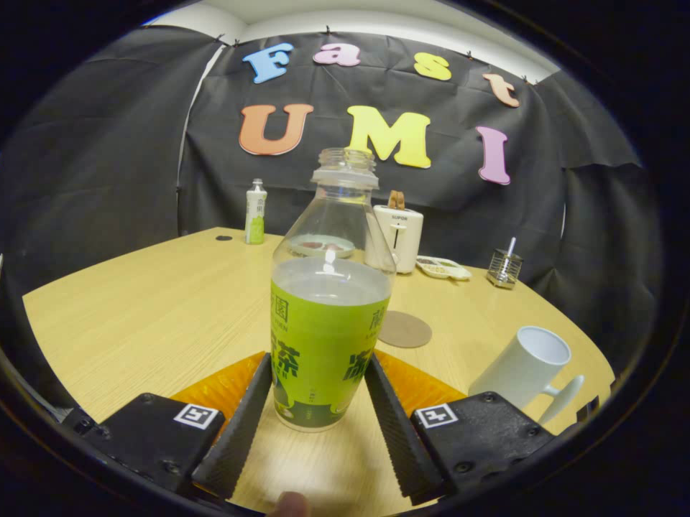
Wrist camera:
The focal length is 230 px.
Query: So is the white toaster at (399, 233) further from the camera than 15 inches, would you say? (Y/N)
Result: Y
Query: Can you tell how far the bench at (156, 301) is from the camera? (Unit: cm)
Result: About 23.8 centimetres
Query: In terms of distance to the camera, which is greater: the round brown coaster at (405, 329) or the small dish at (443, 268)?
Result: The small dish
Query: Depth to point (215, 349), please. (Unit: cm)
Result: About 19.0 centimetres
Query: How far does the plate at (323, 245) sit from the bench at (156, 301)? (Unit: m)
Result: About 0.299 metres
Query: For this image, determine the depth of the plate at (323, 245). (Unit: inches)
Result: About 3.8 inches
